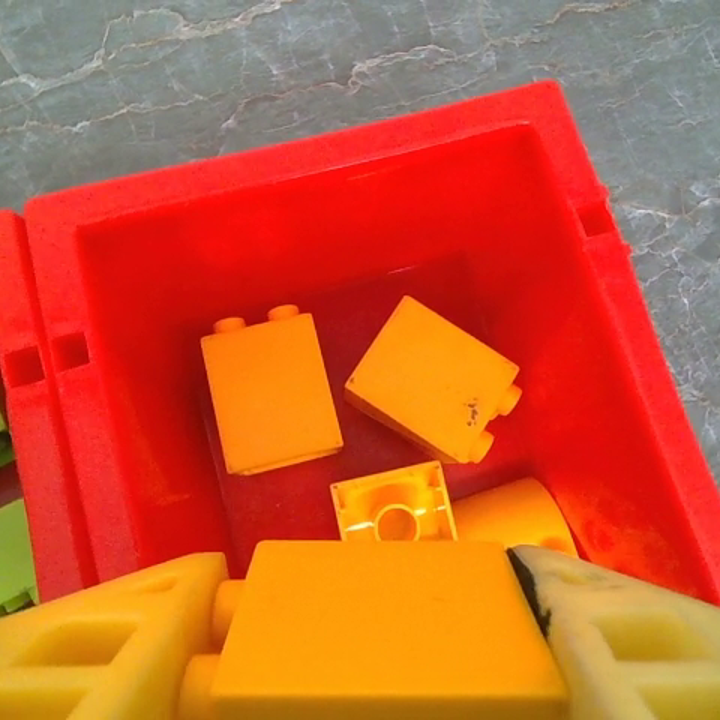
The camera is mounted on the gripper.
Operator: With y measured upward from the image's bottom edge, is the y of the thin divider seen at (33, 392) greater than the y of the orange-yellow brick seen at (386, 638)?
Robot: yes
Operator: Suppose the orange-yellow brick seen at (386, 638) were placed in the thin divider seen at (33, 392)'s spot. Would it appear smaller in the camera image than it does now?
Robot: yes
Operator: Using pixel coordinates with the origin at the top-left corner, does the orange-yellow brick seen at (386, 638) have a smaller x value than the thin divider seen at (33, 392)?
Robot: no
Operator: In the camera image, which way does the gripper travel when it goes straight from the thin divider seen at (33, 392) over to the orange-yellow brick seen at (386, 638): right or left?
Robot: right
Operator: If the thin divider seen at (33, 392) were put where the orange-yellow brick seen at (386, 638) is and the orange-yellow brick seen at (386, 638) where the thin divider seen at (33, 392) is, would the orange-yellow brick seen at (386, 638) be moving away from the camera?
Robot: yes
